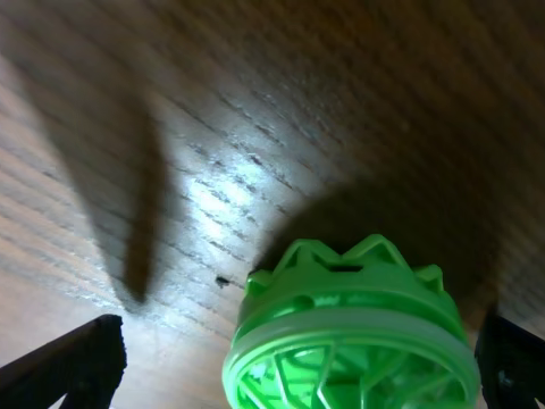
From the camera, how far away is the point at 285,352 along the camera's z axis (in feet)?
0.22

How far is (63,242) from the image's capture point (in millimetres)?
88

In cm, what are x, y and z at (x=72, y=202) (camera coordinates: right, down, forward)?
(-4.2, 0.0, 8.0)

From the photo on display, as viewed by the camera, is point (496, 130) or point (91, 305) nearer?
point (496, 130)

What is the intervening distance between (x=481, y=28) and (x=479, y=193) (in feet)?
0.10

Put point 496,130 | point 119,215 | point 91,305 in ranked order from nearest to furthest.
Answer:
point 496,130 → point 119,215 → point 91,305

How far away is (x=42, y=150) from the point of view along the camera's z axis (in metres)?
0.07

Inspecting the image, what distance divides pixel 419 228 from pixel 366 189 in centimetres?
1.5

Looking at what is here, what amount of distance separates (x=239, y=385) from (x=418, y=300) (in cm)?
4.0

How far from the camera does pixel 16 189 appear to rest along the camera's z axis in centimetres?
7.9

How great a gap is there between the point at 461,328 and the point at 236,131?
2.21 inches

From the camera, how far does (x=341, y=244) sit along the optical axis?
0.259 ft

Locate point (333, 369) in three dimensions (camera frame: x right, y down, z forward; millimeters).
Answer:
(12, 31, 69)

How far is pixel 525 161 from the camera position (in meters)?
0.06

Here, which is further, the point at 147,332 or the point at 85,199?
the point at 147,332

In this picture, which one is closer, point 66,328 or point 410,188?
point 410,188

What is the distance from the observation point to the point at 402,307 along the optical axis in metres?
0.06

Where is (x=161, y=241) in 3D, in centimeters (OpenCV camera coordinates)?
(-2.5, 0.8, 8.4)

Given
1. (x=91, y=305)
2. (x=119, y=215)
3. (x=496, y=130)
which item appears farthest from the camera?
(x=91, y=305)

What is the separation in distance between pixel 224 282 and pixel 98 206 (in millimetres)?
33

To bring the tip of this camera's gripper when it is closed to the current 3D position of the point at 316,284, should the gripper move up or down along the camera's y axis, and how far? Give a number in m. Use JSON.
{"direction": "up", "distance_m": 0.020}

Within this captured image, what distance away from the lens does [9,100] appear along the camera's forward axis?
0.218ft

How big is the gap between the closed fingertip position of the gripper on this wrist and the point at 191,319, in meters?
0.03

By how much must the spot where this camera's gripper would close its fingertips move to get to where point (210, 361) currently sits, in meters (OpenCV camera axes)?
(-0.024, 0.015, 0.021)

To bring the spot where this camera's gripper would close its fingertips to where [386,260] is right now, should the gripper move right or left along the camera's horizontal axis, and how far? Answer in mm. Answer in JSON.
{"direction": "right", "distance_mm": 17}

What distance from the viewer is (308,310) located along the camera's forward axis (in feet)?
0.21

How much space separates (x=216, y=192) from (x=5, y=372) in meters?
0.05
